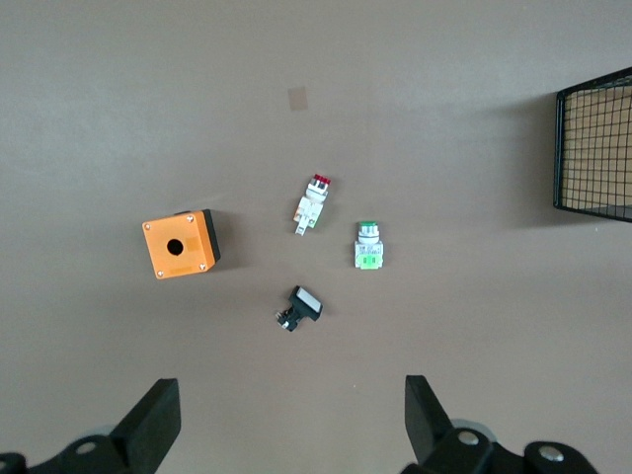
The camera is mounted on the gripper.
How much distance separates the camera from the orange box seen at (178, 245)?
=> The orange box seen at (178, 245) sits about 19.8 in away.
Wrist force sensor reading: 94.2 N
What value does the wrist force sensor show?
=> The wrist force sensor shows 94.2 N.
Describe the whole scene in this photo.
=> A plain greyish surface is seen from above, with an orange and black box on the left and some small white or black switch-like parts near the middle. A black wire basket with a tan lining is partly visible at the right edge. Dark gripper parts reach in from the bottom of the view.
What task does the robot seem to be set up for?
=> Picking up small parts, perhaps to put in the basket
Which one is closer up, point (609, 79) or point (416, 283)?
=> Point (609, 79) is the nearer one.
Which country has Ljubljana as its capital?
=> Ljubljana is the capital of Slovenia.
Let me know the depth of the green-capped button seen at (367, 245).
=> 20.7 in or so.
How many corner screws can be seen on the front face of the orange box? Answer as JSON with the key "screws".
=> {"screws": 4}
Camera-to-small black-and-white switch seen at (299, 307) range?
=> About 21.2 in from the camera.
